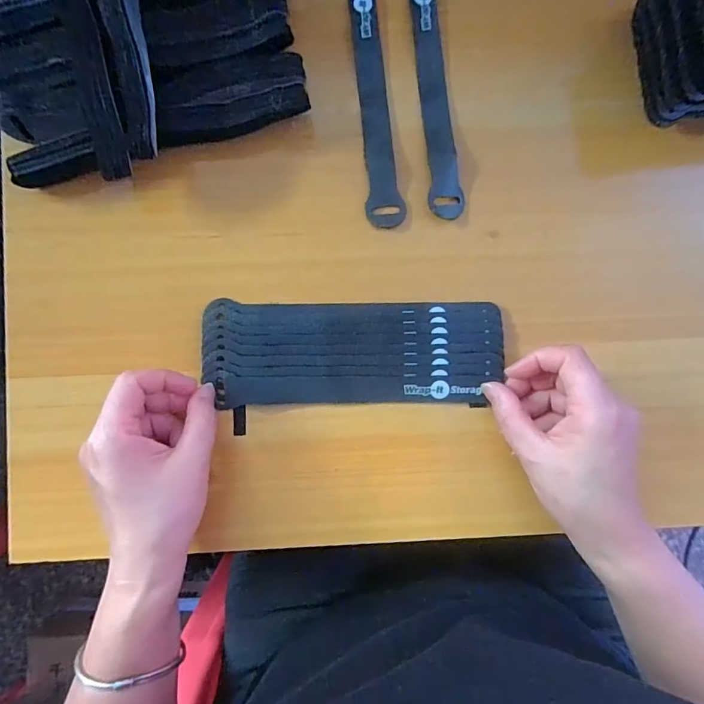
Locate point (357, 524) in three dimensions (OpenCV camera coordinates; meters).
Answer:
(0.004, 0.117, 0.306)

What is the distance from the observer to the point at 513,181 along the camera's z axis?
323 millimetres

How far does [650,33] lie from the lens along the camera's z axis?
0.31 meters

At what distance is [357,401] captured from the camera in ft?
1.00

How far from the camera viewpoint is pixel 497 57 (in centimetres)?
33.4

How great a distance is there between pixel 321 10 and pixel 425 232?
183 mm

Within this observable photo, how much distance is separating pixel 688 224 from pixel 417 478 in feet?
0.91

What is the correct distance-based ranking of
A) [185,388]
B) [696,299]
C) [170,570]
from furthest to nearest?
[696,299], [185,388], [170,570]

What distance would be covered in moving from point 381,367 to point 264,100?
20.0 centimetres

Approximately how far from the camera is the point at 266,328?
0.999 feet

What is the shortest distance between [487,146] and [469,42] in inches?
3.38

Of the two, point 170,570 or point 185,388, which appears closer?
point 170,570

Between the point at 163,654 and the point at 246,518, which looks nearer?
the point at 163,654

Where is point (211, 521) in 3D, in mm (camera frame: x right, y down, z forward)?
(-95, 114, 304)

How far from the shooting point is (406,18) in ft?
1.09

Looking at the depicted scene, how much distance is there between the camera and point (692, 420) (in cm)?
32.0

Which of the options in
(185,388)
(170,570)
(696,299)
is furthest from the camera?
(696,299)

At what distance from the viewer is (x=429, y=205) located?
31.1 cm

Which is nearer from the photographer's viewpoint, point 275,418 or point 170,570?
point 170,570

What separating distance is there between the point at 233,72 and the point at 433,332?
0.731 feet

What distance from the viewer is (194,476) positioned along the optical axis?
0.26 meters

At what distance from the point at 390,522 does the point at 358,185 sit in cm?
23.4

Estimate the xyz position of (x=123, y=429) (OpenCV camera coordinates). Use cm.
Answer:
(-12.5, 4.2, 24.7)
